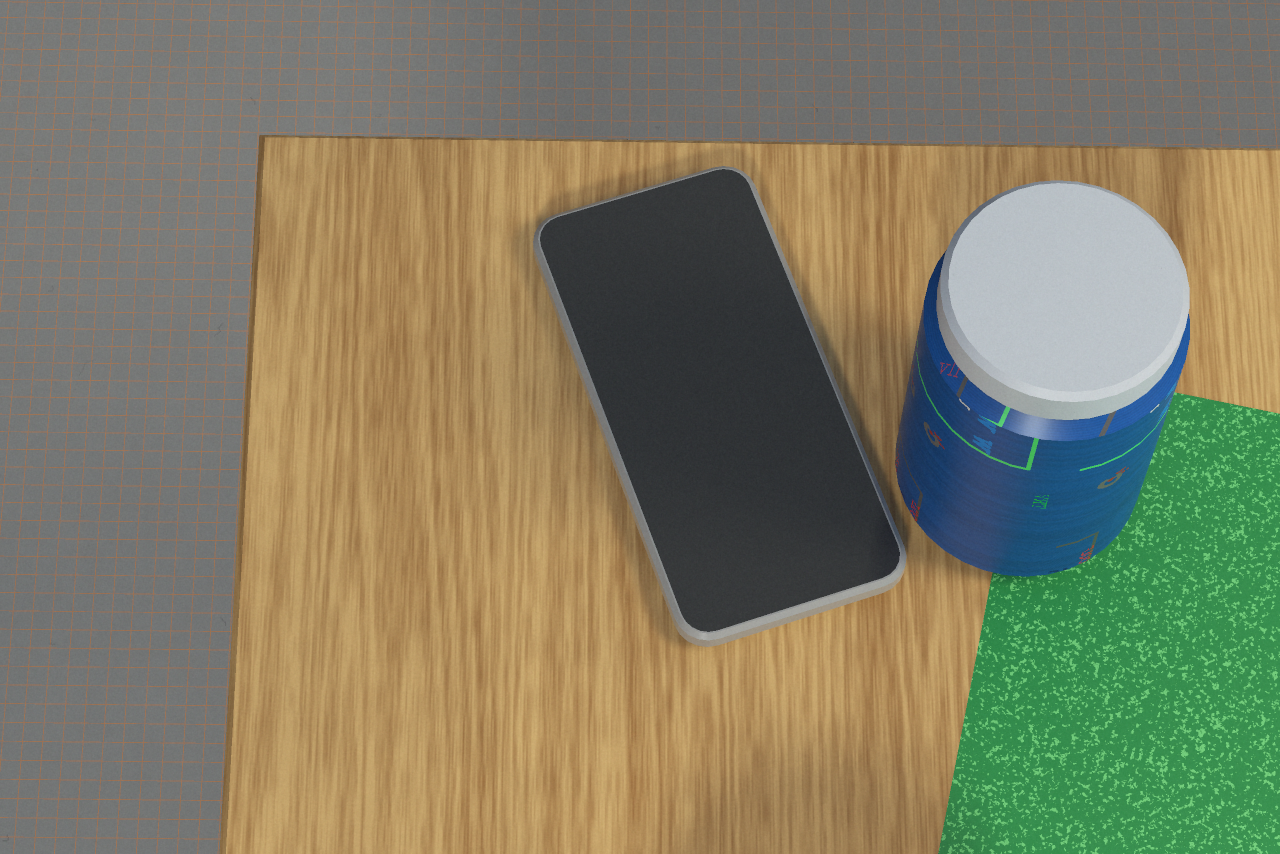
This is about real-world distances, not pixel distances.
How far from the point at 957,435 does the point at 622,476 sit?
0.117m

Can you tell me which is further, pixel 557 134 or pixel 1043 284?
pixel 557 134

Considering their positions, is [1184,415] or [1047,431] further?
[1184,415]

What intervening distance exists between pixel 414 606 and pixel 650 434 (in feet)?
0.283

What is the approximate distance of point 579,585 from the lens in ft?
3.496

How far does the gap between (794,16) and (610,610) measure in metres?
0.913

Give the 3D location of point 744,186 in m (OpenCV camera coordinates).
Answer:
(0.032, -0.073, 1.114)

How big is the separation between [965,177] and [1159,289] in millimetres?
159

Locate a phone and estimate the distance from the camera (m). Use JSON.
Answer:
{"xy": [718, 406], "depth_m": 1.082}

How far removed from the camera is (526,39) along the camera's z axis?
192.0 centimetres

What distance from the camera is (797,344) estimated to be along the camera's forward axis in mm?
1092

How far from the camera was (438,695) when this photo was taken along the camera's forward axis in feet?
3.445

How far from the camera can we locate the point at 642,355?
3.573 ft

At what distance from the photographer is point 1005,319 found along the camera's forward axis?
0.973m

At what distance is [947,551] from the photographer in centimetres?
106.5

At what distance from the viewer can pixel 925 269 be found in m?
1.113

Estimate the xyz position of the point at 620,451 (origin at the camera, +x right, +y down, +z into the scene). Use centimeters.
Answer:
(-0.6, 0.7, 107.5)

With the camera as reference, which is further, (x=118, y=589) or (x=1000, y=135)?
(x=1000, y=135)
